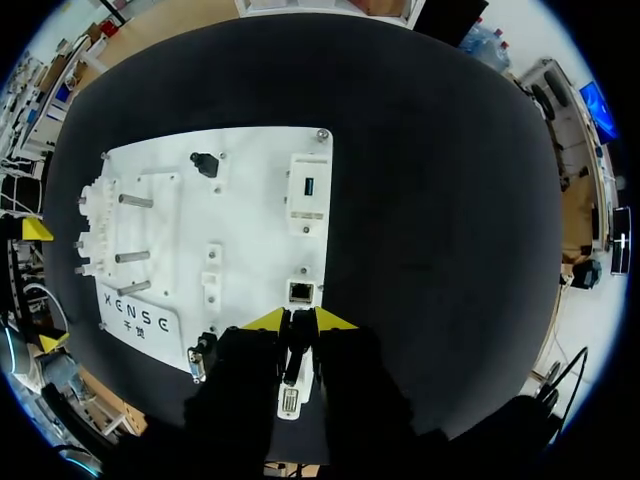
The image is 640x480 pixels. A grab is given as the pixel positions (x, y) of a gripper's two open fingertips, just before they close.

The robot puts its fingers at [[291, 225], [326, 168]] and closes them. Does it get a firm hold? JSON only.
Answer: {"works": false, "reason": "finger_hits_object"}

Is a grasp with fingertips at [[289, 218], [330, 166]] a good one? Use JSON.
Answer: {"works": false, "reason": "too_narrow"}

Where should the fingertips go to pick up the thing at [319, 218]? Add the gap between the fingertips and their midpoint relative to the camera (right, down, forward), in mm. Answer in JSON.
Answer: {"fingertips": [[276, 191], [343, 193]], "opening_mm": 52, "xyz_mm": [1, -33, 161]}

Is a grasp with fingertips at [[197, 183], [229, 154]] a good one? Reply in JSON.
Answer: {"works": true}

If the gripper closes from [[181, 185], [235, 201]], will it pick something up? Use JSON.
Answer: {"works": false, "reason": "slips"}

